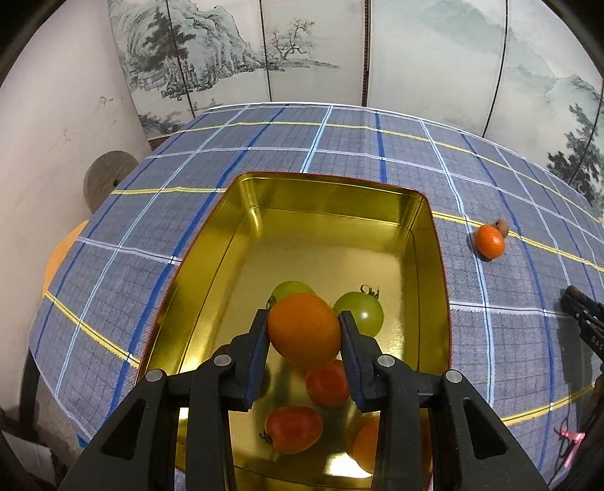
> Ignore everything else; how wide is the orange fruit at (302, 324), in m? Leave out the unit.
0.032
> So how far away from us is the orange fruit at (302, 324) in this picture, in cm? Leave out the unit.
9.6
